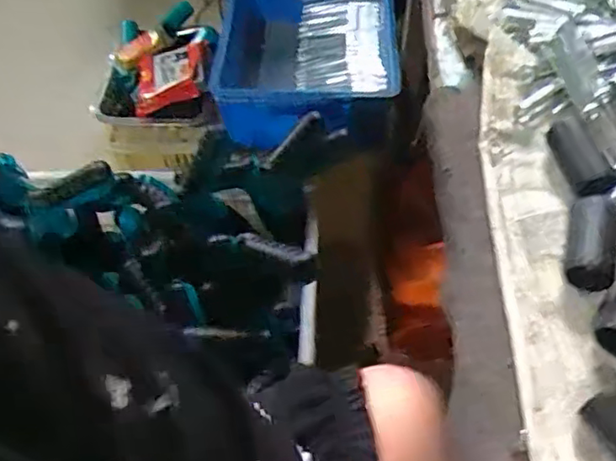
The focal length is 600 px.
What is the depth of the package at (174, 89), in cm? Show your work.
Opposite edges: (204, 43), (137, 116)
True span ≈ 15.7 cm
Apparent span = √((204 - 137)² + (116 - 43)²) = 99 px
Depth = focal length × true span / apparent span = 600 × 15.7 / 99 = 95.2 cm
